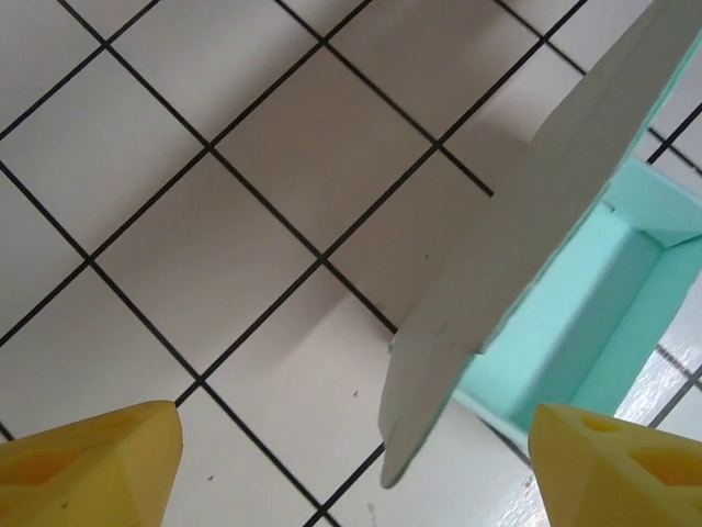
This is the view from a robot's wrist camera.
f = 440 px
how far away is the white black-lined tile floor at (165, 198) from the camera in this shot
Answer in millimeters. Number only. 265
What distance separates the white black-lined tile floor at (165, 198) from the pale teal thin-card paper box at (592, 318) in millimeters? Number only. 265
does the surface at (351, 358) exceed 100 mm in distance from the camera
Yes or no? yes
